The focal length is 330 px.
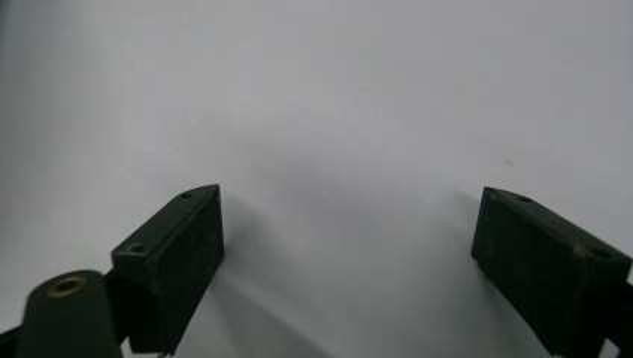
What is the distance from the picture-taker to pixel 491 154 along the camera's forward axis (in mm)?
120

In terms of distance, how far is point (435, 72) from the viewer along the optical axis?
142mm

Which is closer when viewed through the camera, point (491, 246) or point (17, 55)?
point (491, 246)

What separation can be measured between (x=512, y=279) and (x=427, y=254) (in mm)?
32

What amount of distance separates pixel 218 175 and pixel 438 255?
8.0 centimetres

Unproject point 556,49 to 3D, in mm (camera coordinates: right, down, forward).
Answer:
(111, -59, 148)

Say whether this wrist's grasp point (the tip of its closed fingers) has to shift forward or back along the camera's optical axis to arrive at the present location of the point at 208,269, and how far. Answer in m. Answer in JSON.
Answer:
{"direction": "back", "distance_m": 0.028}

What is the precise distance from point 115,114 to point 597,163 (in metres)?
0.187

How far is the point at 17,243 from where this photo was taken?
0.350 ft

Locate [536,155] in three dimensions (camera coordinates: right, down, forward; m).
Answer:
(0.082, -0.008, 0.120)

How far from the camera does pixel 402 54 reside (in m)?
0.147

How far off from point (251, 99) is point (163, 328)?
0.096 meters

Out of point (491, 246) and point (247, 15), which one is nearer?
point (491, 246)

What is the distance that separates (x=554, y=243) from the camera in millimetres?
61

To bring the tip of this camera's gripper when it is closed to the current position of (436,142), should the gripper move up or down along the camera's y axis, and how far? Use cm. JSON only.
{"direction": "up", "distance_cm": 2.0}

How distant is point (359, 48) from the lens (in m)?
0.149

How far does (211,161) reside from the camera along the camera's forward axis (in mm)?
120

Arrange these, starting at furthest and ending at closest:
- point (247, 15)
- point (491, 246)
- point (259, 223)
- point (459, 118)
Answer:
point (247, 15) → point (459, 118) → point (259, 223) → point (491, 246)

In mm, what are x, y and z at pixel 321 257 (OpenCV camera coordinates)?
(2, 25, 103)

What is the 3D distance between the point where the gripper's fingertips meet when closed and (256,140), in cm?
4.0

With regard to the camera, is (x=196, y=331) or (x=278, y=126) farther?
(x=278, y=126)

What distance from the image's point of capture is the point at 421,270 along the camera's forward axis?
0.330 ft

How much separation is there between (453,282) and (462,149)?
1.97 inches

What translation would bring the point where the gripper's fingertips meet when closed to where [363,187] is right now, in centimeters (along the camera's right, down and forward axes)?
(0.8, -0.4, 0.2)

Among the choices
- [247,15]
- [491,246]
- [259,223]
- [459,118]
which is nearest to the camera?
[491,246]

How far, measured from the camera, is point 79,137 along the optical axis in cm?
12.6

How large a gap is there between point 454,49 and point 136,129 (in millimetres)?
142
